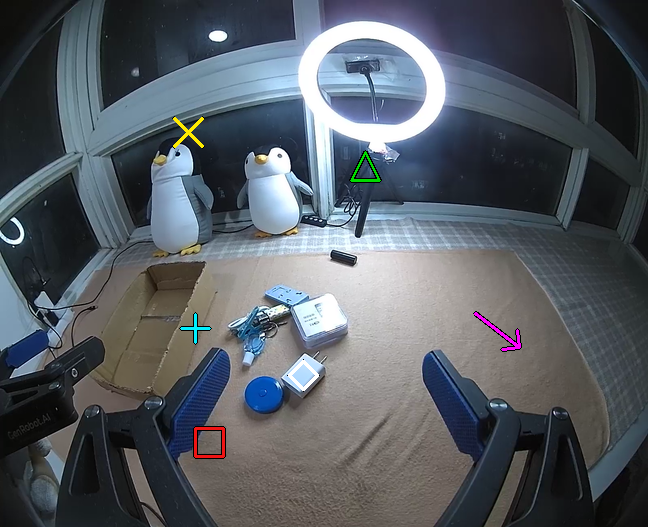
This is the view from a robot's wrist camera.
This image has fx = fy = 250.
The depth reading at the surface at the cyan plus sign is 352 mm.
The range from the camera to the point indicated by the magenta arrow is 304 mm.
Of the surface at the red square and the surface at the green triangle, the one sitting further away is the surface at the green triangle.
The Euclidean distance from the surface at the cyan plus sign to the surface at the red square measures 179 mm.
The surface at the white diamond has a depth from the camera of 291 mm.
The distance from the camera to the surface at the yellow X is 507 mm.
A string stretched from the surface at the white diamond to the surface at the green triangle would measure 453 mm.
